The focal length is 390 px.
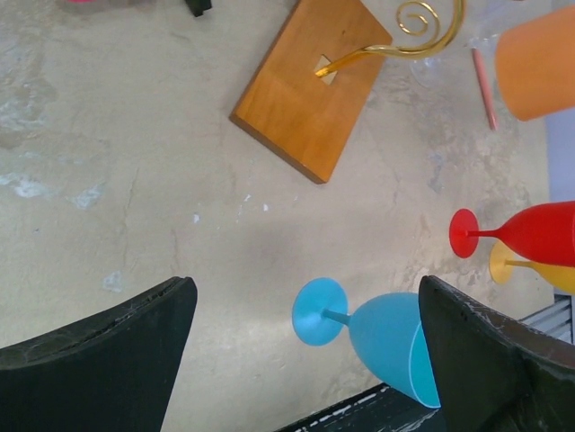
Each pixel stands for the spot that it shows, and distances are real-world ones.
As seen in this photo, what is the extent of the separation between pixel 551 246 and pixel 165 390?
463 mm

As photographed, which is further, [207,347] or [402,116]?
[402,116]

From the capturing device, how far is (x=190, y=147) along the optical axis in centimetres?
35.9

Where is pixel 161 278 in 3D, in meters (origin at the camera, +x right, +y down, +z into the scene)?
(-0.108, 0.054, 0.345)

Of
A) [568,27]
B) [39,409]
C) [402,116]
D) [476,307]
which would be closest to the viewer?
[39,409]

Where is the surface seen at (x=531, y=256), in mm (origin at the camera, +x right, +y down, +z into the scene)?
(311, 51, 461)

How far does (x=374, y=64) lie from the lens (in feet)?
1.47

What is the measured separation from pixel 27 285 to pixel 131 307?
0.787 feet

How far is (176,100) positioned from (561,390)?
1.160ft

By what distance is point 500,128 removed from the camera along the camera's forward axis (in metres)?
0.62

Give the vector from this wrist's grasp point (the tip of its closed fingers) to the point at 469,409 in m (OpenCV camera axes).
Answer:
(0.039, 0.023, -0.055)

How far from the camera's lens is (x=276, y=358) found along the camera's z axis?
0.40 m

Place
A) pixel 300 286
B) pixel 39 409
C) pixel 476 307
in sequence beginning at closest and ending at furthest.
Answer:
pixel 39 409
pixel 476 307
pixel 300 286

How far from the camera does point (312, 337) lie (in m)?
0.42

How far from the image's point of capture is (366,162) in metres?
0.47

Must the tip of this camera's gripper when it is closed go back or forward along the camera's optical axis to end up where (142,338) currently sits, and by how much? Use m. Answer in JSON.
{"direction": "back", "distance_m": 0.040}

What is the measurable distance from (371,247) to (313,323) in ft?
0.39

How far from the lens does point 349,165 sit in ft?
1.48

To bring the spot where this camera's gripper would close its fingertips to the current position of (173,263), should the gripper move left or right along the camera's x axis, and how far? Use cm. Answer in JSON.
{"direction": "left", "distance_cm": 10.6}

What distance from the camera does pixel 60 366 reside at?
76 mm

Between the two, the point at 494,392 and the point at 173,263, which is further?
the point at 173,263

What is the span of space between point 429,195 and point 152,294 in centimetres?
47.3

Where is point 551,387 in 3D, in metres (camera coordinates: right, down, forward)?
(0.044, 0.028, 0.059)

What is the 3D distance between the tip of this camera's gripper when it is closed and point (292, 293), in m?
0.27

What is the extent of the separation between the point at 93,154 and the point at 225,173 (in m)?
0.11

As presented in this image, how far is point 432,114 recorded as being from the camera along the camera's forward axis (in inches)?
20.90
